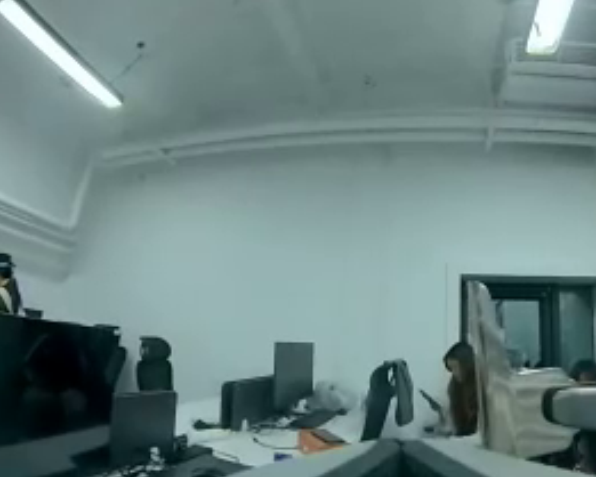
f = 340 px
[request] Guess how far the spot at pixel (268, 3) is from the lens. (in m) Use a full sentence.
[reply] The z-distance from the camera to the spot at pixel (268, 3) is 2.27 metres.
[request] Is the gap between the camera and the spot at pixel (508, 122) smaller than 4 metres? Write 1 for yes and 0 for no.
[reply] 1
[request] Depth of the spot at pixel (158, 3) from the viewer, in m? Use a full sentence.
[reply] The spot at pixel (158, 3) has a depth from the camera of 2.42 metres.
